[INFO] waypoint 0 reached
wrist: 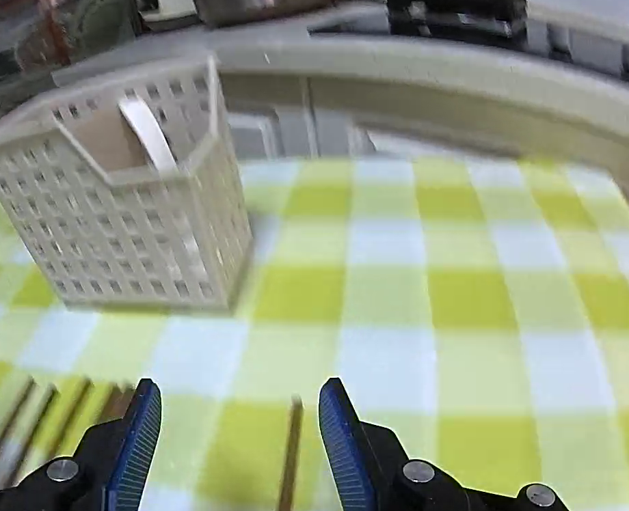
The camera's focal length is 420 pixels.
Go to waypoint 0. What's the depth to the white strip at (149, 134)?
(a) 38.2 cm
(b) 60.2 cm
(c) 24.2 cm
c

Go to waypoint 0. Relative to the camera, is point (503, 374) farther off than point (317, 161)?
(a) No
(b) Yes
a

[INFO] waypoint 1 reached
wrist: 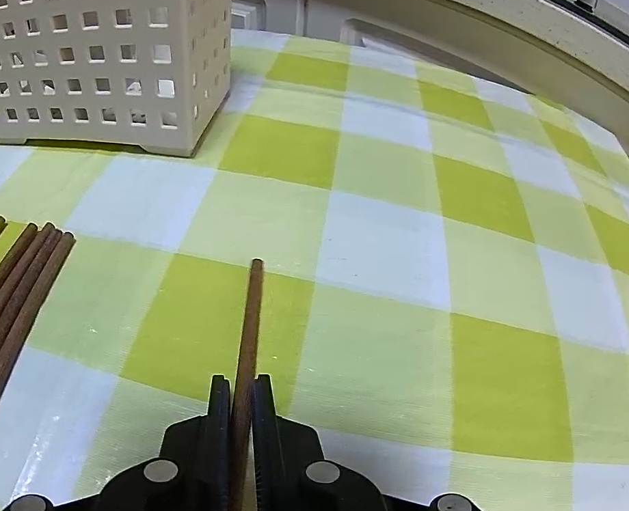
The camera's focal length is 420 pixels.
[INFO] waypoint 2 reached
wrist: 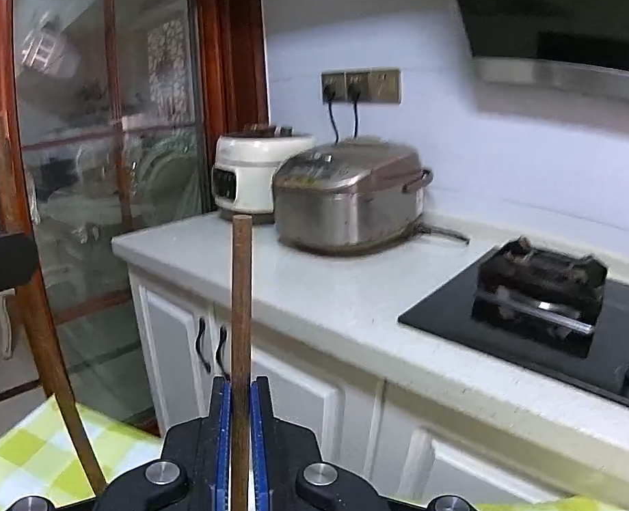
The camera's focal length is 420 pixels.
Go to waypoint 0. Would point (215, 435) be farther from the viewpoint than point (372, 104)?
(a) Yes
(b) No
b

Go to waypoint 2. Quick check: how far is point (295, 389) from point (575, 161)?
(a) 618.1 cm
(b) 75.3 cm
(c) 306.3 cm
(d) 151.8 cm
b

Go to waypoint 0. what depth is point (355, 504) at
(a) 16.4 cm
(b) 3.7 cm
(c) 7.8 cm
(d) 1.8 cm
c

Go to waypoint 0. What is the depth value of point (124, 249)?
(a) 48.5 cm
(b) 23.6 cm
b

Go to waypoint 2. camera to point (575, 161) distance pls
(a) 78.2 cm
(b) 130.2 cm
a

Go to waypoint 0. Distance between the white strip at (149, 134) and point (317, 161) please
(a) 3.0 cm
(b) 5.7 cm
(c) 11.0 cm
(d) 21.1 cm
d

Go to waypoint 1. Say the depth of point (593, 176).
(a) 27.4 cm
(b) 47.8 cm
a

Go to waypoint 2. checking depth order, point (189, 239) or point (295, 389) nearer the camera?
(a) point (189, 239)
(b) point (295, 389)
b

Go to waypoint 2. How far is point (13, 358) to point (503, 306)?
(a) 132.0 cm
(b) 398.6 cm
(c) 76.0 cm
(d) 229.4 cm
d

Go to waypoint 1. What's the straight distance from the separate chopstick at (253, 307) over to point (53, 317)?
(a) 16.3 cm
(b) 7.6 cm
b

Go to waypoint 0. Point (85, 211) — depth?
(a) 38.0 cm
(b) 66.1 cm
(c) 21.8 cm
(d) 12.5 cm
c

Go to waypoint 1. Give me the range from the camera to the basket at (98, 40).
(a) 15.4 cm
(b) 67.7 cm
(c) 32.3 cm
a

